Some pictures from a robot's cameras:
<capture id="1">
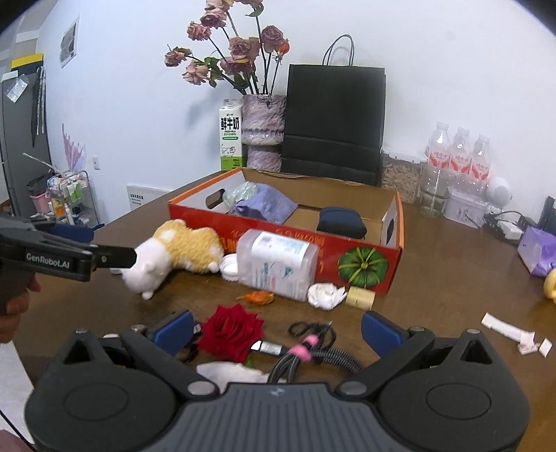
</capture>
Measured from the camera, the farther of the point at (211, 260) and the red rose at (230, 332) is the point at (211, 260).
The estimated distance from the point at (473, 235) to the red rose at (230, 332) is 0.547 m.
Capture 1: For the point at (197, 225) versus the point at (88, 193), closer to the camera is the point at (197, 225).
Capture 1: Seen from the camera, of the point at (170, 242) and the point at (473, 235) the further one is the point at (473, 235).
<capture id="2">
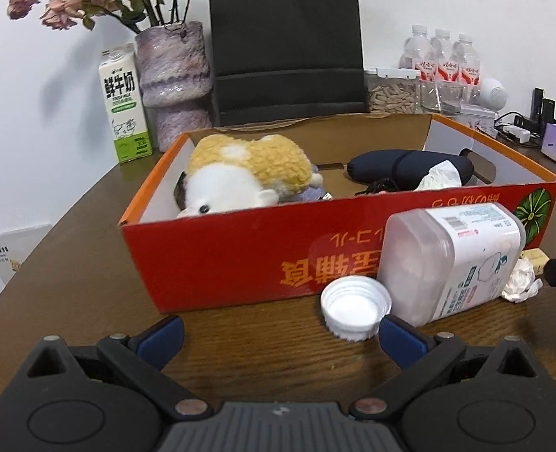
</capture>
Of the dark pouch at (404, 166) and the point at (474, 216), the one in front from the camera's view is the point at (474, 216).
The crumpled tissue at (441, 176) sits 0.238 m from the camera.
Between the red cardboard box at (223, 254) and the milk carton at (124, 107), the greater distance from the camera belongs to the milk carton.
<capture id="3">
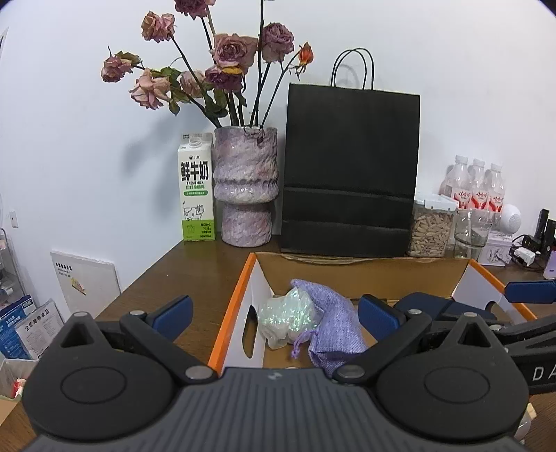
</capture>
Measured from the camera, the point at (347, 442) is 0.036 m away.
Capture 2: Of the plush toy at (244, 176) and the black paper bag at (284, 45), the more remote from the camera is the black paper bag.
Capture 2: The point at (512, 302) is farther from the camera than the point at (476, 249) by 0.035 m.
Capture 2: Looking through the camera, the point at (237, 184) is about 0.198 m away.
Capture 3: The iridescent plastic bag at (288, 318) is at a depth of 0.248 m.
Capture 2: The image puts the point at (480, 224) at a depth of 0.139 m.
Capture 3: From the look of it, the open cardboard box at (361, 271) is 0.335 m from the camera.
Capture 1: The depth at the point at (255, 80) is 0.574 m.
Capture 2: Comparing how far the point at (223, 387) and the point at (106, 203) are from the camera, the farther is the point at (106, 203).
